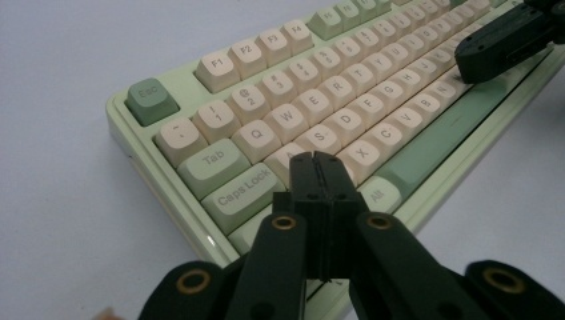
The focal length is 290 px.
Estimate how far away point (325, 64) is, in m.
0.165
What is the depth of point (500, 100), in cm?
17.7
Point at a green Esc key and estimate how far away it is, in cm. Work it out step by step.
Position in the image: (152, 104)
Edge pixels: (140, 81), (159, 119)
Size in the image = sqrt((159 - 140)^2 + (119 - 81)^2) = 42 px
Real size ≈ 2.0 cm
Depth = focal length * real size / size in the image = 290 * 2.0 / 42 = 13.8 cm
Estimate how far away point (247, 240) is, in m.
0.107
